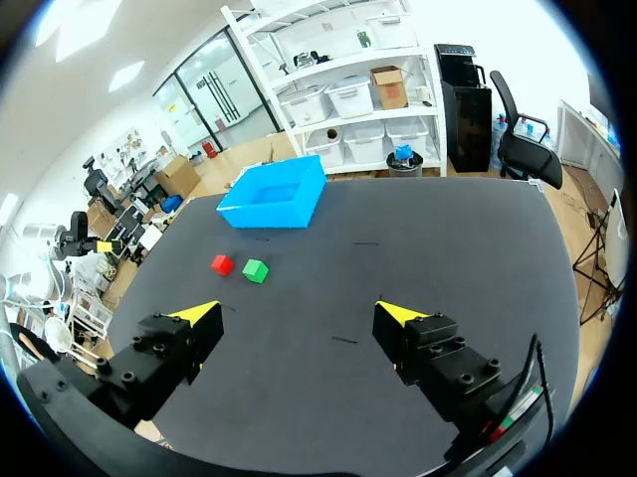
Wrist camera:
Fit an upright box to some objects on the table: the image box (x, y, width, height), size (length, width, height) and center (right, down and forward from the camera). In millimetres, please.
green cube: [243, 259, 26, 24], [33, 32, 28], [-110, 63, 363] mm

